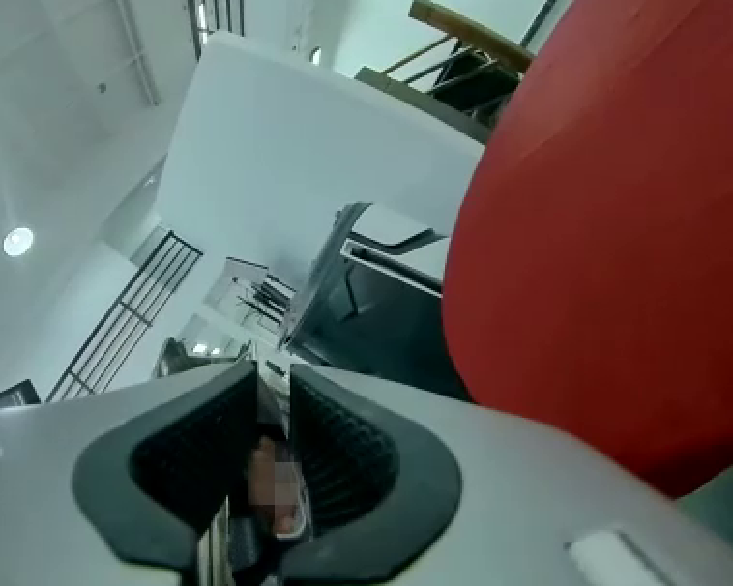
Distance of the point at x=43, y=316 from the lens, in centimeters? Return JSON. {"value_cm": 338}
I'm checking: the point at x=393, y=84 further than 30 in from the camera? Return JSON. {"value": true}
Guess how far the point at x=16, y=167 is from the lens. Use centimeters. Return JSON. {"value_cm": 220}
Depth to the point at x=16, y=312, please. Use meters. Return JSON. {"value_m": 3.03}
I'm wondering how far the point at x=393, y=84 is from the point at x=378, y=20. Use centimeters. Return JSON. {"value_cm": 281}
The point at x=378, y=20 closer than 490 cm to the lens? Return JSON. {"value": true}
